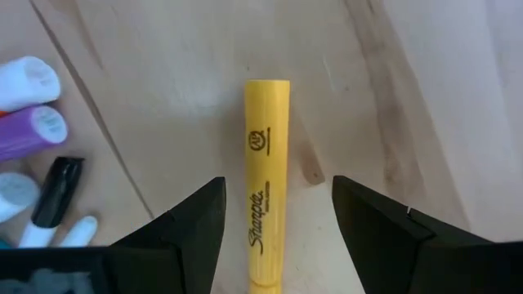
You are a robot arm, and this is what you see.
Input: Which side of the purple marker located at (33, 127) needs a block so the yellow marker located at (267, 92) can't slide sideways into it, right or left, from the camera's view?
Output: right
Input: As the camera sees it, on which side, left or right, is the purple marker located at (33, 127) free to be touched without a sideways swipe also catching the yellow marker located at (267, 92)?
Output: left
